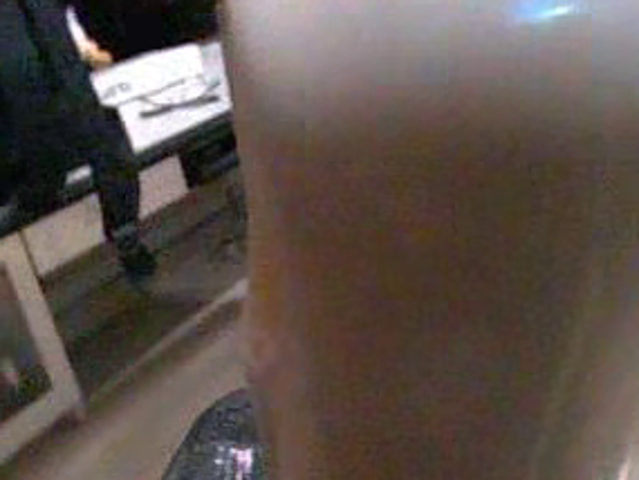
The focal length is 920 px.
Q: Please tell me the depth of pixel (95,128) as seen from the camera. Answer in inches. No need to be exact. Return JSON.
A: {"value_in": 37}
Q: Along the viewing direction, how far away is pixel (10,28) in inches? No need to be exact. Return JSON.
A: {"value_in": 35}
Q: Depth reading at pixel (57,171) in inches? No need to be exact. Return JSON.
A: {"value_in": 37}
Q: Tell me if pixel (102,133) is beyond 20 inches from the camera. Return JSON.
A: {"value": true}
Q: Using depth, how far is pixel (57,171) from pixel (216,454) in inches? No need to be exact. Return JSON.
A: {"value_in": 36}
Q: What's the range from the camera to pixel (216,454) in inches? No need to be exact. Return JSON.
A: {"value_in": 3}
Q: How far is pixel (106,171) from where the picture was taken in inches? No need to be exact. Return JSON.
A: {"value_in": 37}
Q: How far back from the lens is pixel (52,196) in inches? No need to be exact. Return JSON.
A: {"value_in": 38}
